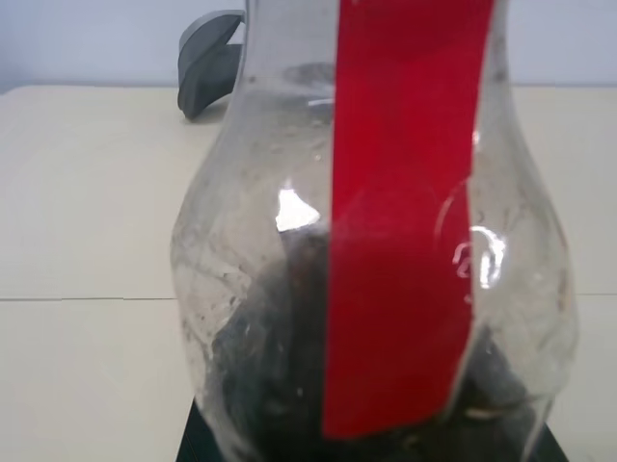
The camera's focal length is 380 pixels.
Point (376, 399) vs point (528, 298): is the first one nearer the camera?
Answer:
yes
Point (528, 299) vs point (344, 391): is the first one nearer the camera?
Answer:
no
Tell me the distance from the camera to point (356, 406). Use cm. Tell me briefly.
Answer:
Roughly 7.6 centimeters.
What's the depth of point (485, 419) in this frame (cm)? Tell me briefly.
Answer:
About 6.1 centimeters from the camera.
Are the camera and point (327, 403) less than 3.9 centimeters apart?
Answer:
no
How far apart are point (528, 298) and point (485, 419) in real space, point to point (cm)? Tell me briefly.
Answer:
It's about 10.6 centimeters.
